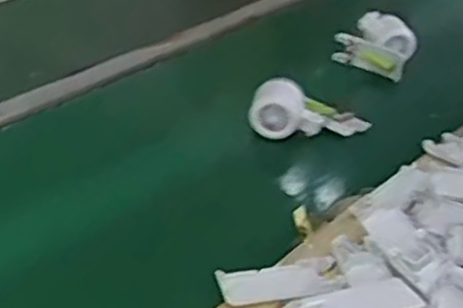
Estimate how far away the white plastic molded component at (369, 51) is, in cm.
100.5
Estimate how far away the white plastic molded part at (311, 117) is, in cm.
86.9
